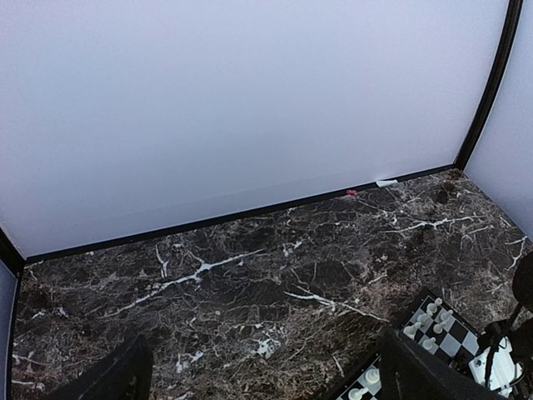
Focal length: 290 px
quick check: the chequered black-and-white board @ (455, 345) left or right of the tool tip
right
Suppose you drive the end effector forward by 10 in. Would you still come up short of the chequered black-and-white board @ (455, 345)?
No
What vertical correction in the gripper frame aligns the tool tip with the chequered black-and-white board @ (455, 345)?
9.5 in down
